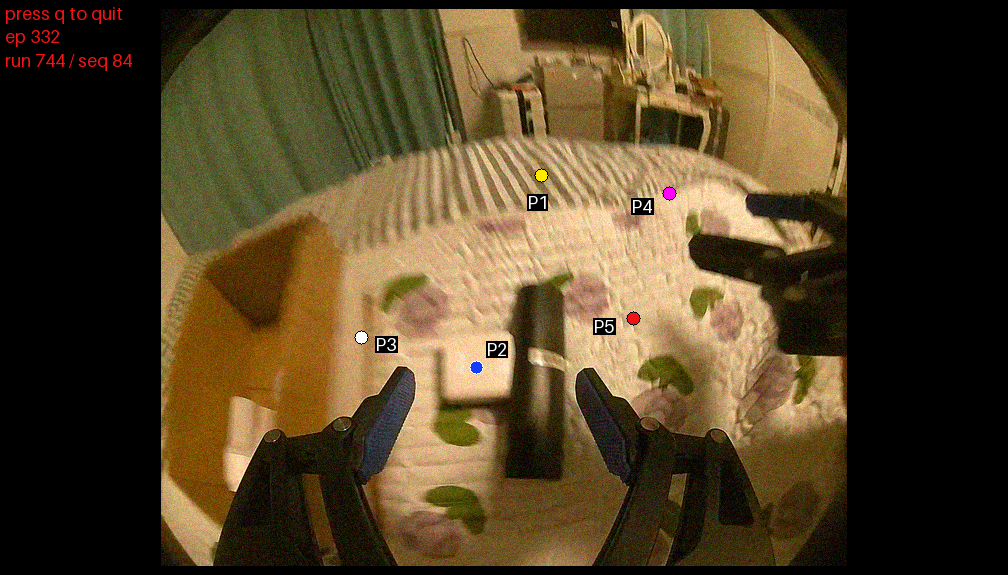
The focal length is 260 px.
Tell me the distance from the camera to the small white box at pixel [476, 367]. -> It's 17.9 cm away.
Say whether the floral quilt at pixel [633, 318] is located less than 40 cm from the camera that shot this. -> Yes
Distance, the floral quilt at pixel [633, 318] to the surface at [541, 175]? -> 19.4 cm
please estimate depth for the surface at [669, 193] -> 24.8 cm or so.
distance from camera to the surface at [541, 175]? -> Around 28.6 cm.
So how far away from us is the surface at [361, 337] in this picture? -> Approximately 19.7 cm.
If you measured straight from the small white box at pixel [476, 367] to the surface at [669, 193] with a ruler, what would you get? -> I get 29.5 cm.
